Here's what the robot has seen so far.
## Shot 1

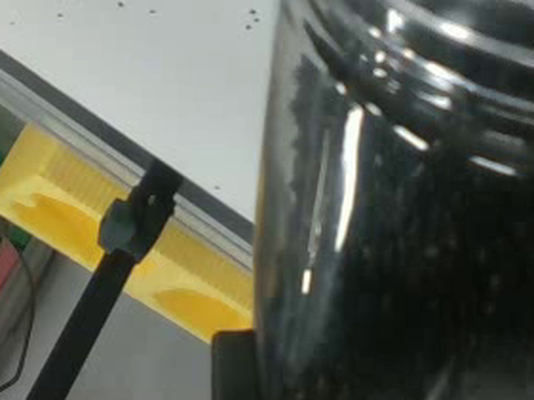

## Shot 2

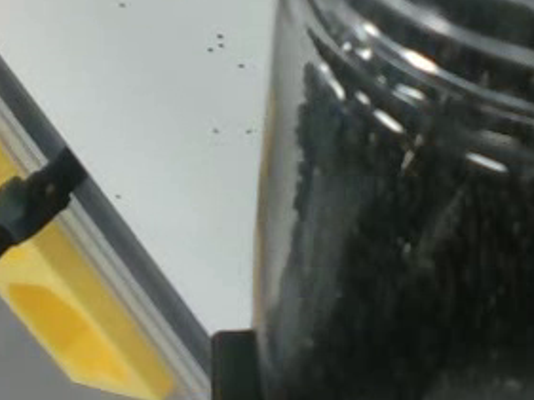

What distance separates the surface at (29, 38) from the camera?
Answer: 24.2 inches
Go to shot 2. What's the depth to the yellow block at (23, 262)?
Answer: 36.6 inches
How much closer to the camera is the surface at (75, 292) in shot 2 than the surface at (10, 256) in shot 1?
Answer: 61.8 inches
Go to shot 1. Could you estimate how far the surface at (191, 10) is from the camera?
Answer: 20.4 inches
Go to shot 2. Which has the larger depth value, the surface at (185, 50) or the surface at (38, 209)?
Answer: the surface at (38, 209)
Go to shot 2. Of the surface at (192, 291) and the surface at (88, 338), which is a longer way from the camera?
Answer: the surface at (88, 338)
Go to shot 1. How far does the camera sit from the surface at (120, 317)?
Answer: 77.6 inches
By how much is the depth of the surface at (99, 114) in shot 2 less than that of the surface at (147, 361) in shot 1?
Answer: 45.3 inches
